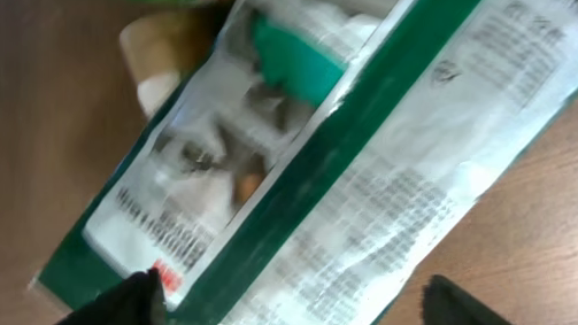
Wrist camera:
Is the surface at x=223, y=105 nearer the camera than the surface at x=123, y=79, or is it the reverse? surface at x=223, y=105
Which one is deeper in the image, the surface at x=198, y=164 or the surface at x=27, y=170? surface at x=27, y=170
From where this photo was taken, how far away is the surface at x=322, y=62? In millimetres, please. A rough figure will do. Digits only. 141
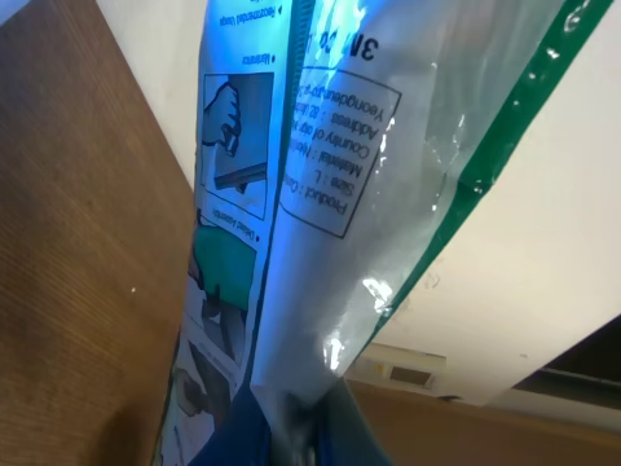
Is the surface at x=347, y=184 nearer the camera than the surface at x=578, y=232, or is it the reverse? surface at x=347, y=184
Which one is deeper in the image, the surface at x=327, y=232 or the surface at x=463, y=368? surface at x=463, y=368
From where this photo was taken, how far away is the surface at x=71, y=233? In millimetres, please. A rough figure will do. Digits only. 218
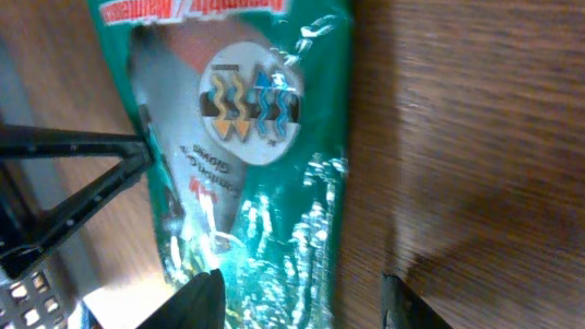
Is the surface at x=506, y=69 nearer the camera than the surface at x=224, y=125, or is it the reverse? surface at x=506, y=69
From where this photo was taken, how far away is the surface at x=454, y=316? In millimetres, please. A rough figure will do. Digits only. 90
